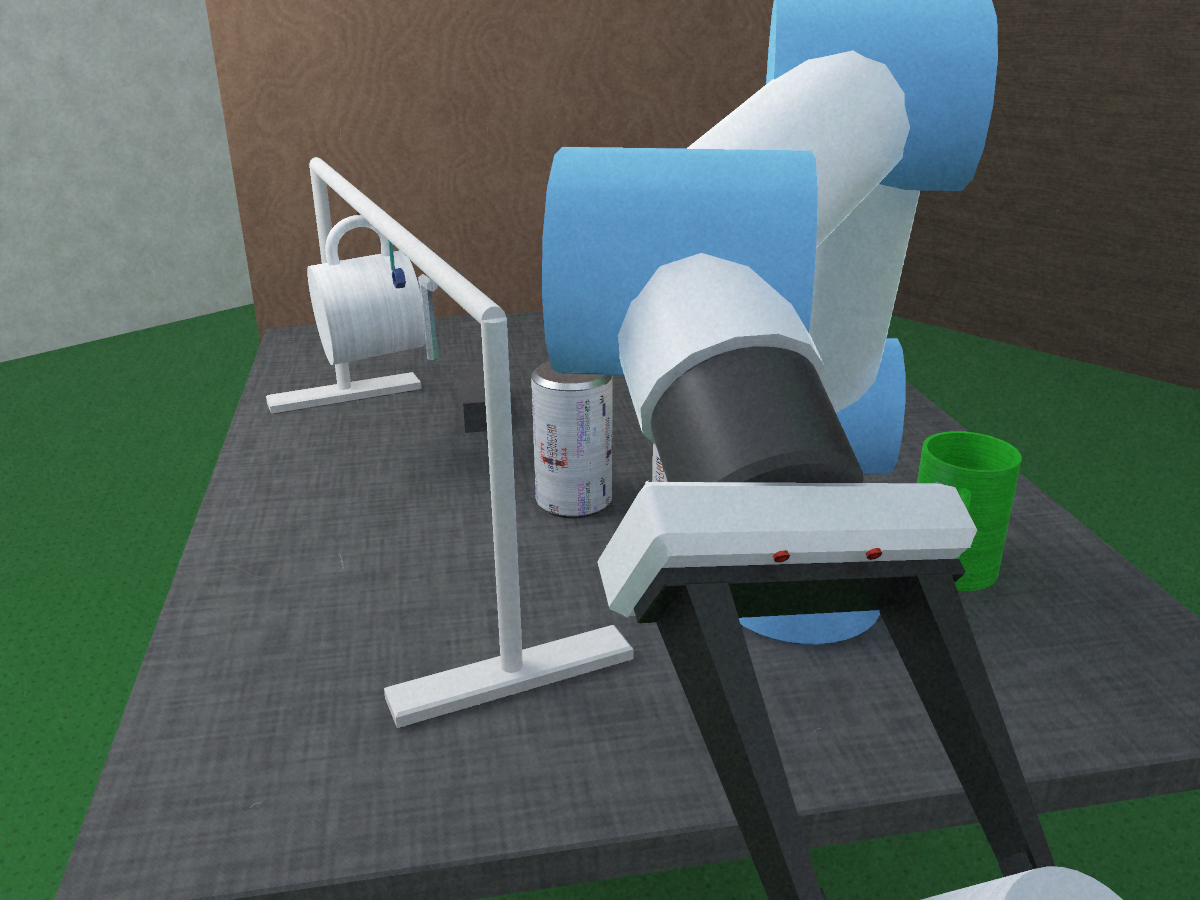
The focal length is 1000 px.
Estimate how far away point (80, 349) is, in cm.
308.7
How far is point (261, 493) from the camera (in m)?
0.881
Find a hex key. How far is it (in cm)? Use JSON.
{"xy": [428, 316], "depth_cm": 67.1}
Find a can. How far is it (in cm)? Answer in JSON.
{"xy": [572, 441], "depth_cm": 80.3}
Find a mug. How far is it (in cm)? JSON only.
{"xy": [364, 301], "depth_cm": 82.1}
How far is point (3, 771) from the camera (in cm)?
146.0
